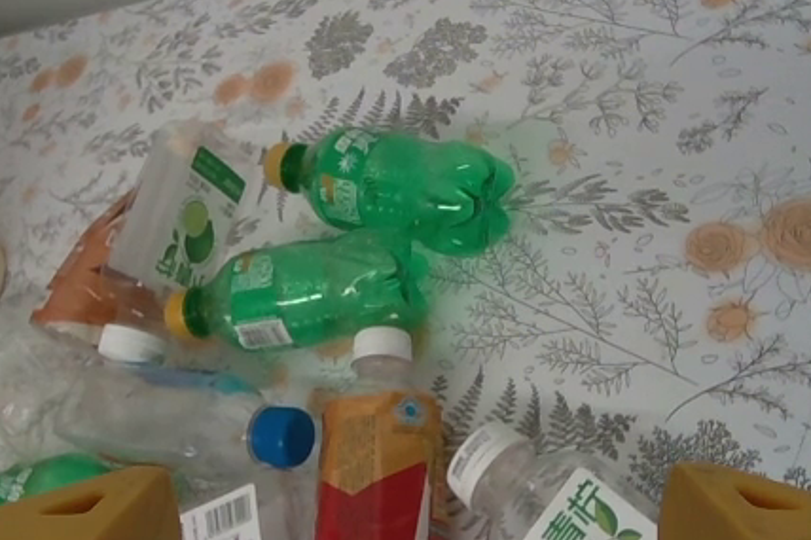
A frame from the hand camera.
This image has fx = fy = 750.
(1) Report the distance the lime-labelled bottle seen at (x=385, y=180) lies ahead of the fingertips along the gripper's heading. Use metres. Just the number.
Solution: 0.304
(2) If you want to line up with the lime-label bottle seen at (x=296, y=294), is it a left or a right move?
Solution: left
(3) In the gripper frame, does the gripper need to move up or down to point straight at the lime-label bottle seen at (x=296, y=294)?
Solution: down
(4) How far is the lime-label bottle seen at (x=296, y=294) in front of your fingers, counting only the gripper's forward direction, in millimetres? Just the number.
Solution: 269
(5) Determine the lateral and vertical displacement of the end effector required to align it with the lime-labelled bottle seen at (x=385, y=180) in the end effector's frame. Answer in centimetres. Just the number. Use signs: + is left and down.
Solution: 1.6, 8.1
